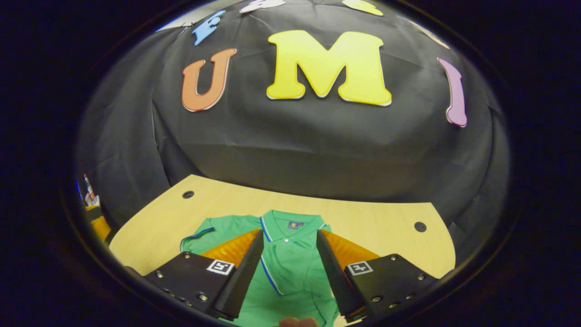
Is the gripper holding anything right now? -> No, its two jaws are apart with nothing clearly gripped between them.
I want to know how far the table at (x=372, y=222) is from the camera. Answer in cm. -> Maybe 35.1 cm.
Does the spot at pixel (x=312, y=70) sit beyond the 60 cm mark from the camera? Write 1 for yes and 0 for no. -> 0
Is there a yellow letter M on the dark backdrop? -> Yes, a yellow letter M is on the dark backdrop.
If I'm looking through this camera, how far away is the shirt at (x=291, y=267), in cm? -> I'd say 23.9 cm.
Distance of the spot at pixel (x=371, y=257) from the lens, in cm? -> The camera is 7.7 cm from the spot at pixel (x=371, y=257).
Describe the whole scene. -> A green collared shirt lies on a light wooden table, with the two gripper jaws reaching in from the bottom. Behind the table is a black cloth backdrop decorated with large colorful letters. The view is rounded and dark at the edges, like a fisheye lens.
